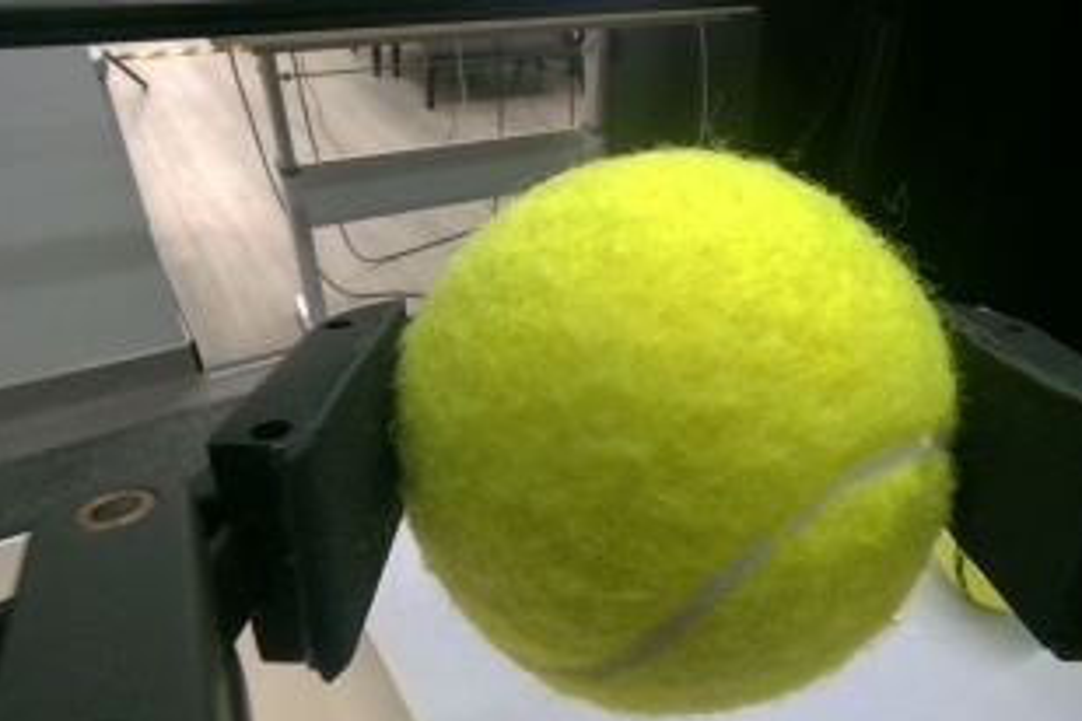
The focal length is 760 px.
The real-world width of the ball is close to 0.07 m.
In this image, the depth of the ball is roughly 0.08 m.
